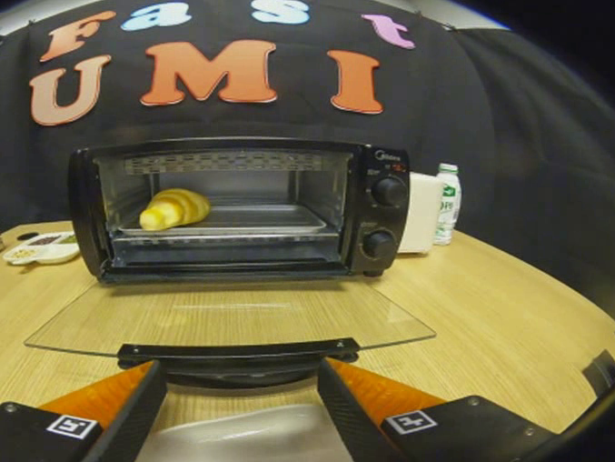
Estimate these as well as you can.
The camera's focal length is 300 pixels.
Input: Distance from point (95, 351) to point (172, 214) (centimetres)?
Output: 18.9
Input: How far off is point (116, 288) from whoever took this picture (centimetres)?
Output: 28.6
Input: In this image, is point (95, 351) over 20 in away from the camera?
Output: No.
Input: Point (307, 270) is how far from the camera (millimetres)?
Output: 327
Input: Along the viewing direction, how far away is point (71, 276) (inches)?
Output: 11.8
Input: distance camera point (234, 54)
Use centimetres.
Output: 67.3
